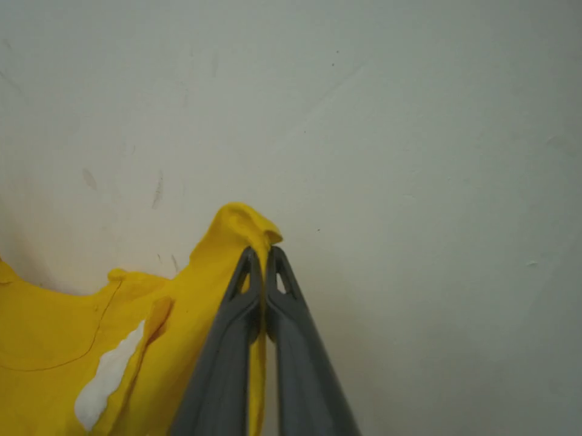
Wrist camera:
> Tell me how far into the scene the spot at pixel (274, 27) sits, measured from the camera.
Approx. 14.0 centimeters
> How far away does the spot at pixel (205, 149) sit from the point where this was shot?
Approx. 16.2 centimeters
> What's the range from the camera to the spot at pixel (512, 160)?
Approx. 13.0 centimeters
